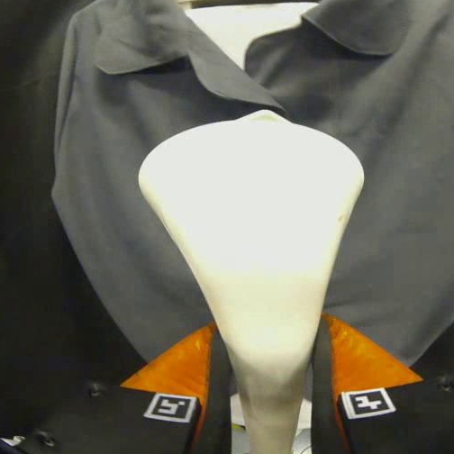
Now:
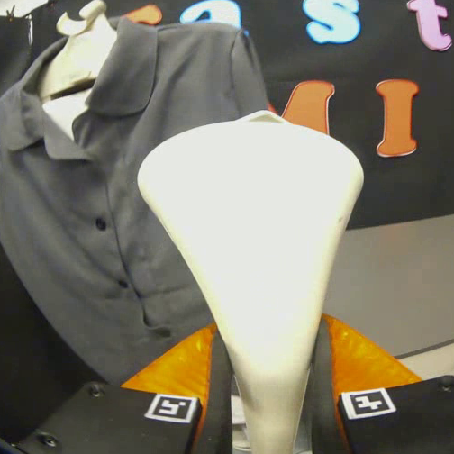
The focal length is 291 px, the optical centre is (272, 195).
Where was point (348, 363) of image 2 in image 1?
on the gripper
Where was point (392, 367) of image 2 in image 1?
on the gripper
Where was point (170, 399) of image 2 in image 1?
on the gripper
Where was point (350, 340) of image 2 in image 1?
on the gripper
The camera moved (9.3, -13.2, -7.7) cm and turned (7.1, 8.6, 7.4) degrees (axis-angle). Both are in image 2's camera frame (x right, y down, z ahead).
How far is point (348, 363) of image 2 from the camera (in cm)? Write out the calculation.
Same point in image 1: it moves with the camera, so can't triangulate
Estimated depth ≈ 9.3 cm
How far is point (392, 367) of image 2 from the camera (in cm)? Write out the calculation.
Same point in image 1: it moves with the camera, so can't triangulate
Estimated depth ≈ 8.5 cm
